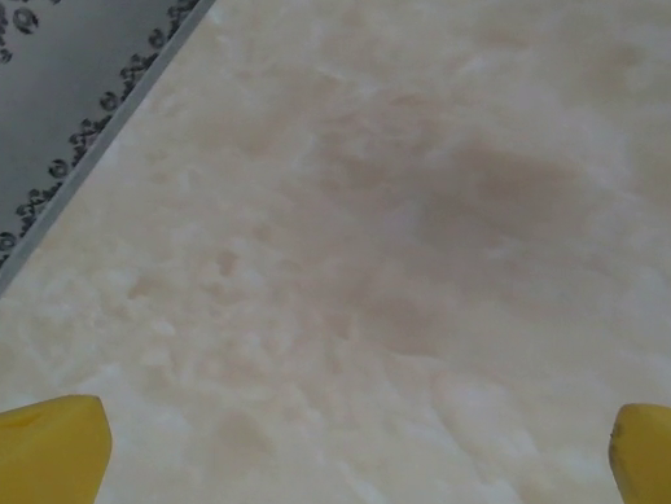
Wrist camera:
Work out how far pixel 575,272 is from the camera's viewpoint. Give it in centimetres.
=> It's roughly 22.3 centimetres from the lens.
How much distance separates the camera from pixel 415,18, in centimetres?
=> Around 28.7 centimetres.
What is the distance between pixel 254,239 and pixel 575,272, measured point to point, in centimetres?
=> roughly 15.4 centimetres
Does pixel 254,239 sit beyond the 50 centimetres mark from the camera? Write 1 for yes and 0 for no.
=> 0
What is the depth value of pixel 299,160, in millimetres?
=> Somewhere near 272 millimetres.
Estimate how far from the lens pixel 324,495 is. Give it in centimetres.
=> It's roughly 21.5 centimetres from the lens.
